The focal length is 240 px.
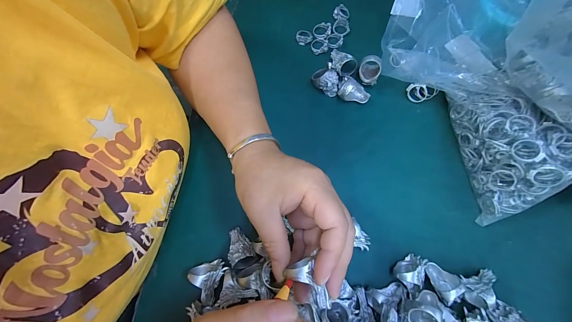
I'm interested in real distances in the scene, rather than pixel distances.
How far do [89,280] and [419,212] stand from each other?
11.66 inches

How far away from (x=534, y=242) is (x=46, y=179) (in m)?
0.422

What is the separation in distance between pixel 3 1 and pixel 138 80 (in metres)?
0.066

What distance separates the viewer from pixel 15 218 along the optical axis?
139 millimetres

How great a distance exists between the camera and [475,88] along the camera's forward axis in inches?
10.00

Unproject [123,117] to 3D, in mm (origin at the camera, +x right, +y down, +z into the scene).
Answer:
(-112, -30, 168)

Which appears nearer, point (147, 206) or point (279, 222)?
point (279, 222)

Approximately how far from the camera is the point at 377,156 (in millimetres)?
281

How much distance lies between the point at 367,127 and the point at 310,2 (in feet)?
0.662

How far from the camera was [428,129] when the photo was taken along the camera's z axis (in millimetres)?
289

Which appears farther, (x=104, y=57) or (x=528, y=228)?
(x=528, y=228)

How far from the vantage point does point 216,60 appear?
23.5cm

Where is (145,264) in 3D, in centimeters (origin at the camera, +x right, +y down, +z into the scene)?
(-12.5, 9.1, 21.6)

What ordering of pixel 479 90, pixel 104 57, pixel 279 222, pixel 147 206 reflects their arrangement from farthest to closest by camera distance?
pixel 479 90
pixel 147 206
pixel 279 222
pixel 104 57

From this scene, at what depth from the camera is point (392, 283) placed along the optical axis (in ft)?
0.782

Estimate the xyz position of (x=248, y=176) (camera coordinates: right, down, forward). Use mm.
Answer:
(-29, 12, 192)

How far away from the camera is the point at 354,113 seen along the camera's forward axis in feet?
0.981

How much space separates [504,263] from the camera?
24.8 cm

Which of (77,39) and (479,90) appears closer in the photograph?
(77,39)

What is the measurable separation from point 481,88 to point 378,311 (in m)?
0.246

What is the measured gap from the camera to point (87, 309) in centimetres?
16.9

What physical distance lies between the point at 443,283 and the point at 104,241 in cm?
29.5

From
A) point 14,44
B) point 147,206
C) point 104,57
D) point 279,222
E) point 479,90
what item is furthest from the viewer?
point 479,90
